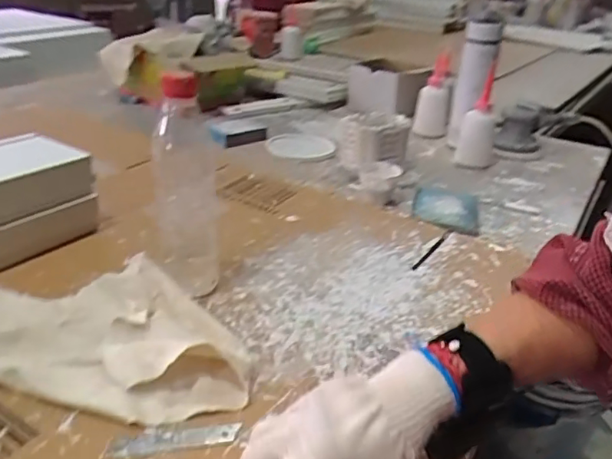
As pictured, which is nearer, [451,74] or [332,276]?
[332,276]

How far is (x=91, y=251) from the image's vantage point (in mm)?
641

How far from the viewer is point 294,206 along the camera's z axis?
0.809 metres

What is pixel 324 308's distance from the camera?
1.902 ft

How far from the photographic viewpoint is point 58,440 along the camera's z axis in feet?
1.311

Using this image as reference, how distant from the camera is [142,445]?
400 mm

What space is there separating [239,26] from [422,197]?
1368mm

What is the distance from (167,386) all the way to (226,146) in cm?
66.4

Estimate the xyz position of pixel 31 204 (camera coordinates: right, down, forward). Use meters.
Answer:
(-0.306, -0.027, 0.619)

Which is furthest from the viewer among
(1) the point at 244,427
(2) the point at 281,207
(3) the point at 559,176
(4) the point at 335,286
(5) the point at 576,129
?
(5) the point at 576,129

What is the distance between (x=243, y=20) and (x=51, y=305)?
5.299 ft

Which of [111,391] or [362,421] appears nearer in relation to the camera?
[362,421]

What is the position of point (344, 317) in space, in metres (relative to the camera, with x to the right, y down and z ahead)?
(0.040, 0.092, 0.569)

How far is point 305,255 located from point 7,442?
1.260ft

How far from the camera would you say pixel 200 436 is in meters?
0.412

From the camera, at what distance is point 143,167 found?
884mm

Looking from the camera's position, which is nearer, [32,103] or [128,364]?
[128,364]

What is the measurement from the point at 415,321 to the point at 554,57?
75.17 inches

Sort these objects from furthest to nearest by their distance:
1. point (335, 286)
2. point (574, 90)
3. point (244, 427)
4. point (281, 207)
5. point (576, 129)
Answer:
point (574, 90) > point (576, 129) > point (281, 207) > point (335, 286) > point (244, 427)

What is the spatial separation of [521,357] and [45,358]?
37.6 cm

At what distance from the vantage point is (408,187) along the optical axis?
0.902m

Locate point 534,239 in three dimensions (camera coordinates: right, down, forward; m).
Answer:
(0.317, 0.014, 0.764)

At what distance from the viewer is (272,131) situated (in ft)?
3.698
